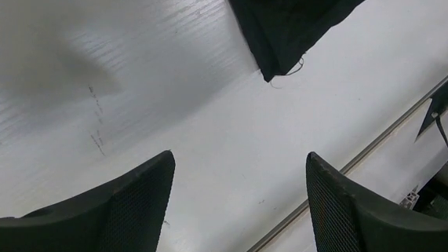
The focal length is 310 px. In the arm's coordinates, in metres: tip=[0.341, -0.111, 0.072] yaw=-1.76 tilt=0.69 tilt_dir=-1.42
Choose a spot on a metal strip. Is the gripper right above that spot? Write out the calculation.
Metal strip: pixel (372, 145)
Where the gripper would land: (177, 98)
Error right in the picture ~ 0.293 m
Error up in the picture ~ -0.207 m
Picture right, in the arm's axes = (cos(yaw), sin(yaw)) = (cos(-1.76), sin(-1.76)) = (-0.188, -0.982)
Picture up, in the arm's axes = (-sin(yaw), cos(yaw)) = (0.982, -0.188)
Move = error right * picture right + error up * picture up = 0.293 * (-0.188, -0.982) + (-0.207) * (0.982, -0.188) = (-0.258, -0.249) m
New position = tip + move = (0.341, -0.111) + (-0.258, -0.249) = (0.083, -0.360) m
Distance to move = sqrt((-0.258)**2 + (-0.249)**2) = 0.359 m
Lined up (within 0.02 m)? 0.359 >= 0.02, so no
